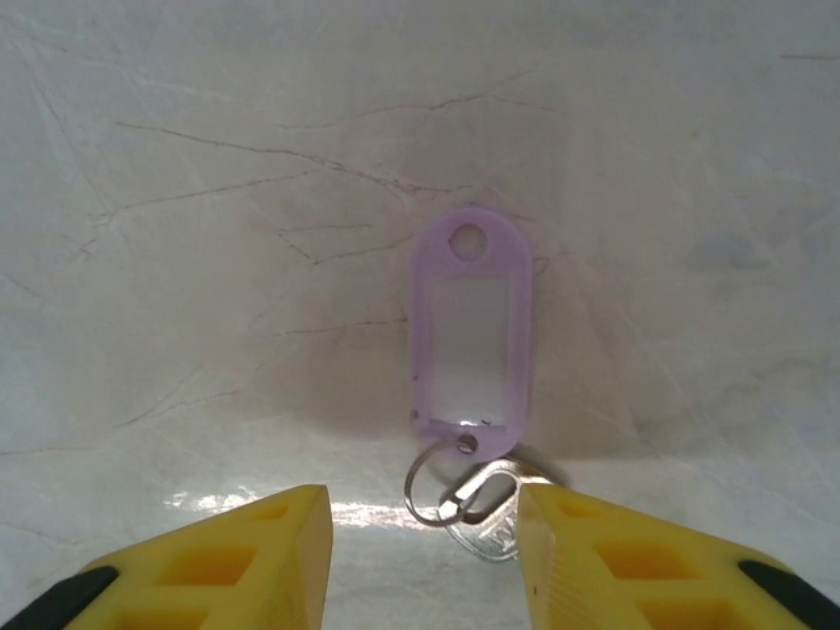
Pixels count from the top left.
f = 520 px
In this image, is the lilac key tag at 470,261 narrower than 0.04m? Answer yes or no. Yes
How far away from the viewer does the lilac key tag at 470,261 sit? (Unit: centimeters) Approx. 9.2cm
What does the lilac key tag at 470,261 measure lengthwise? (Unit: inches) Approx. 1.9in
